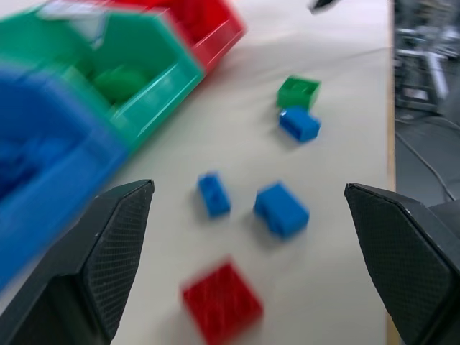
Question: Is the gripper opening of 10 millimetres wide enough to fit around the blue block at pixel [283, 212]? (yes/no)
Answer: no

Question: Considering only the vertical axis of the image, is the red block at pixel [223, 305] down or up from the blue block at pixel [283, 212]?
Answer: down

